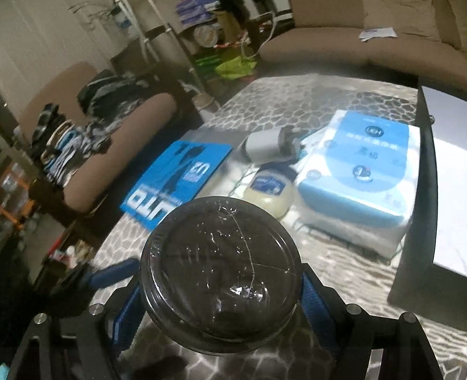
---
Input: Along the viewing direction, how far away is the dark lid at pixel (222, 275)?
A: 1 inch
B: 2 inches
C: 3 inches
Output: C: 3 inches
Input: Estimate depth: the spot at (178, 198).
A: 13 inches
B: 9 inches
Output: A: 13 inches
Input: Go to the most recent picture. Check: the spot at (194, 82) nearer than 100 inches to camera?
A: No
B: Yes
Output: B: Yes
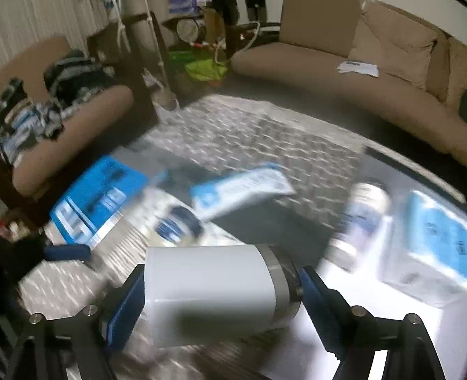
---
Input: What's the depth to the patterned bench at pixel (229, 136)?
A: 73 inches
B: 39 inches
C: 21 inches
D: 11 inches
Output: C: 21 inches
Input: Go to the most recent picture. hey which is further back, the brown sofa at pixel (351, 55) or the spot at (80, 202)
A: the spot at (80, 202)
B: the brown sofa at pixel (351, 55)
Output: B: the brown sofa at pixel (351, 55)
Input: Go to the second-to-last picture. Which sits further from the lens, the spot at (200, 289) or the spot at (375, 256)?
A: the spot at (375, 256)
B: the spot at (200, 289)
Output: A: the spot at (375, 256)
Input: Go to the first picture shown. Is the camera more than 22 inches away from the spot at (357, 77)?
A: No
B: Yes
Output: B: Yes
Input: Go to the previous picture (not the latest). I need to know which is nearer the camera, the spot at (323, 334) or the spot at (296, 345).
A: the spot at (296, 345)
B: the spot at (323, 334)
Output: B: the spot at (323, 334)
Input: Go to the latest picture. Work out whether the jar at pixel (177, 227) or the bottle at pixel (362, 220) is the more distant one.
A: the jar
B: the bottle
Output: A: the jar
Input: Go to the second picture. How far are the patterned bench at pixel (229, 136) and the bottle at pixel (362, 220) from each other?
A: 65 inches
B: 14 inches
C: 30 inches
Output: B: 14 inches
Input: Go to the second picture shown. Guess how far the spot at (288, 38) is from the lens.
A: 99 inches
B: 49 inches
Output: B: 49 inches
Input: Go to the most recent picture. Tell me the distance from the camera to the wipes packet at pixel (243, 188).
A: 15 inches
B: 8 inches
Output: A: 15 inches
